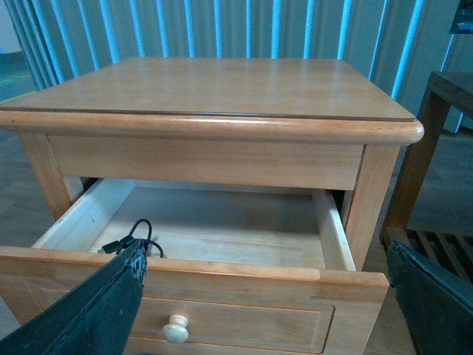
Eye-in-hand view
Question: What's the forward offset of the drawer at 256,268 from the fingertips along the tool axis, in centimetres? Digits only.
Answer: 10.6

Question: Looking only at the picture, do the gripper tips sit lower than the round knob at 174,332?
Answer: no

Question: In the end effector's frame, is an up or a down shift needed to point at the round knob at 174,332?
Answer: down

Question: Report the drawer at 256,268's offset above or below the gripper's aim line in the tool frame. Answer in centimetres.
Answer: down 12.2

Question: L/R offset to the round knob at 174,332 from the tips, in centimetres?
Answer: left 6.6

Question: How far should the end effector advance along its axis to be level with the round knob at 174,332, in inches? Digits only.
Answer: 3.5

